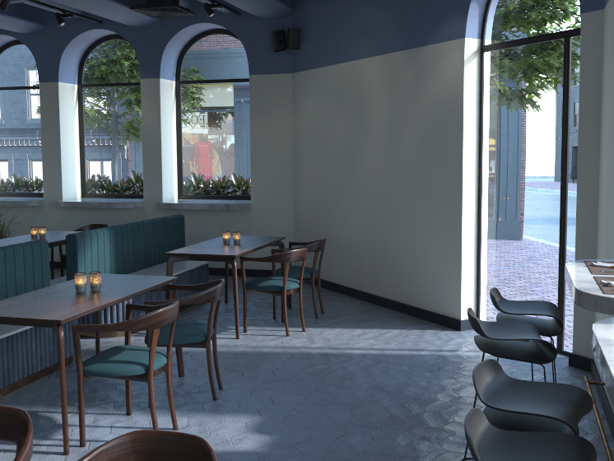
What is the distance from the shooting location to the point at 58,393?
16.8 ft

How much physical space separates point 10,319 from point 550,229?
4199 millimetres

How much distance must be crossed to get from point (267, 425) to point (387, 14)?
470 cm

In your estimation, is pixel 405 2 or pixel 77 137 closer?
pixel 405 2

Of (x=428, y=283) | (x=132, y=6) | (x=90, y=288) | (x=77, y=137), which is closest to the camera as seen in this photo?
(x=90, y=288)

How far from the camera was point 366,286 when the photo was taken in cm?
816

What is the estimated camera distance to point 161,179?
10.1 m

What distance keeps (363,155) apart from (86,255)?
10.4 feet

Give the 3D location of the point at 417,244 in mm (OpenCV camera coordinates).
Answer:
(1108, 135, 7302)

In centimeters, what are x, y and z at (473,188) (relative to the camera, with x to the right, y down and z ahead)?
(154, -38, 673)

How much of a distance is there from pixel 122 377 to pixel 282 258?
254 centimetres

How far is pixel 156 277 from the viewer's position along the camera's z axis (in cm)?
537

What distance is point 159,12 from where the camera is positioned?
9220 millimetres

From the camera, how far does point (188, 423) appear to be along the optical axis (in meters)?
4.54

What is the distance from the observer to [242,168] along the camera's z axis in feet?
33.7

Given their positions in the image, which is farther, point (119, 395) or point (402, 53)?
point (402, 53)

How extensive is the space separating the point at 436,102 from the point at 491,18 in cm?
90

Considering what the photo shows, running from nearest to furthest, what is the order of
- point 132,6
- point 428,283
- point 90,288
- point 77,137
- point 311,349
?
point 90,288 < point 311,349 < point 428,283 < point 132,6 < point 77,137

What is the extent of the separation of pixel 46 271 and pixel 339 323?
9.01 ft

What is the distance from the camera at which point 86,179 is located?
36.0ft

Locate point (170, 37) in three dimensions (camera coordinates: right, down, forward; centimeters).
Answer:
(-184, -260, 982)

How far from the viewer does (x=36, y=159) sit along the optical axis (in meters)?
11.2

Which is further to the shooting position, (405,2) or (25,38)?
(25,38)
